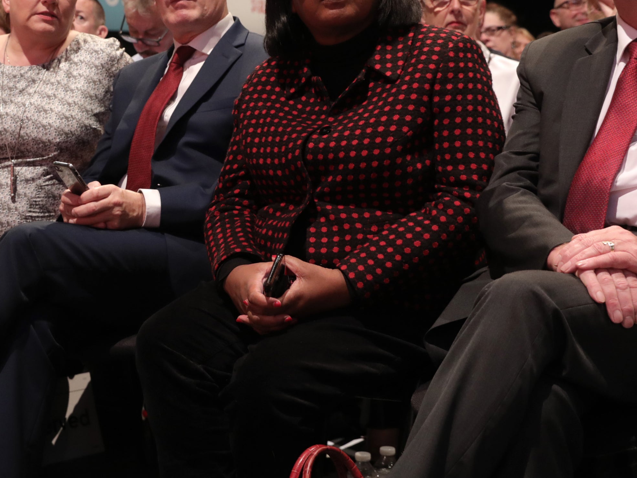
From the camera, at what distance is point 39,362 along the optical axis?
2.12 m

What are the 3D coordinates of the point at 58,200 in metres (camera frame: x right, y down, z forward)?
(-0.70, -0.10, 2.59)

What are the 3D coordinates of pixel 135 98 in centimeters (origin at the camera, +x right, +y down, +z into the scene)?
(-48, -37, 254)

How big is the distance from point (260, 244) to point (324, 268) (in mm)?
236

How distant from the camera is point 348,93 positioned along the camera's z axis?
207 cm

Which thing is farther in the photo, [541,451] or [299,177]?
[299,177]

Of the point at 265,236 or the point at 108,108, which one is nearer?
the point at 265,236

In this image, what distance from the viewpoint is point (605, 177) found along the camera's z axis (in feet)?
6.08

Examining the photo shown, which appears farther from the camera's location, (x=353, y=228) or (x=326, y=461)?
(x=326, y=461)

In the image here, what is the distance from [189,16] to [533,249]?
1207 millimetres

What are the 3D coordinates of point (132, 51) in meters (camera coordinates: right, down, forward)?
(-0.80, -0.81, 4.13)

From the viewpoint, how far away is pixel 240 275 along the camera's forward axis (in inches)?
77.0

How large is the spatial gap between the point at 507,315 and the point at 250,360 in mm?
529

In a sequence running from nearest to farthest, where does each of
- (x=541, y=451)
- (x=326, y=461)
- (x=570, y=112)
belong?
(x=541, y=451) < (x=570, y=112) < (x=326, y=461)

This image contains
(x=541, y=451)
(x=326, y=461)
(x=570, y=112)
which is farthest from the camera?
(x=326, y=461)

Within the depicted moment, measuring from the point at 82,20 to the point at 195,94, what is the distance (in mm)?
2102

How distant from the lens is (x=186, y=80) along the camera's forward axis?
2552 millimetres

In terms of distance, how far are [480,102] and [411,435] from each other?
78 centimetres

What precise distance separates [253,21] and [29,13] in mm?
9136

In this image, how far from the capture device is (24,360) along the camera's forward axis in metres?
2.11

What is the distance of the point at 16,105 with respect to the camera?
2.57 metres

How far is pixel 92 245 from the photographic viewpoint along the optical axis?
7.06ft

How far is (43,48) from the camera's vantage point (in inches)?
105
